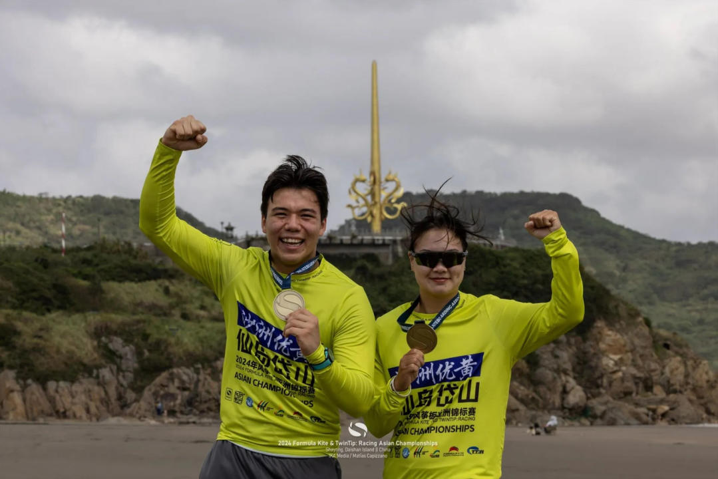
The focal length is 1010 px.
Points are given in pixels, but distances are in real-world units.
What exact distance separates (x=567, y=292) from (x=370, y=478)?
32.7ft

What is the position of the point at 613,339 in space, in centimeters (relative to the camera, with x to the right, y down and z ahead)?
(1003, 394, 3984)

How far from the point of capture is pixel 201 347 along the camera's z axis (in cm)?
3384

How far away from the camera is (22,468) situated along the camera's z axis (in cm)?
1448

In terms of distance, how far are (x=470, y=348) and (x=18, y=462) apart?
42.1 ft

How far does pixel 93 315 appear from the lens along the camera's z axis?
3506 centimetres

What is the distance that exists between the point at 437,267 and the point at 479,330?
13.4 inches

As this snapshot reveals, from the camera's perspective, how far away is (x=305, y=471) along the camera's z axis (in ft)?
13.4

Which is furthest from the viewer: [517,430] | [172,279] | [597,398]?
[172,279]

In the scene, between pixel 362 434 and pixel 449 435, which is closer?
pixel 449 435

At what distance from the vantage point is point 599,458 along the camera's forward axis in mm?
19344

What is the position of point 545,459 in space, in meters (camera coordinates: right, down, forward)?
(3.48, 4.09, 18.83)

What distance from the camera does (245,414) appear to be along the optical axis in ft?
13.7

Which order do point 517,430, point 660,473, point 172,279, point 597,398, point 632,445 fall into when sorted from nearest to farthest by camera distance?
point 660,473
point 632,445
point 517,430
point 597,398
point 172,279

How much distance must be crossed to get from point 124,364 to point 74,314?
12.5ft

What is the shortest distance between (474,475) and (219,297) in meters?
1.35

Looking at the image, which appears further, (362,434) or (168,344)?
(168,344)

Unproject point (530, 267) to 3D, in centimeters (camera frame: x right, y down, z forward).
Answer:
(771, 124, 4547)

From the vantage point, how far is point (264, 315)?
4230mm

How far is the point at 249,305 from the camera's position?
14.1ft

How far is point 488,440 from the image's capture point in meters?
4.28

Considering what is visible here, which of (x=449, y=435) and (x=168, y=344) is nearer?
(x=449, y=435)

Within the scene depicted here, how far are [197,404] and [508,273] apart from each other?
59.5 ft
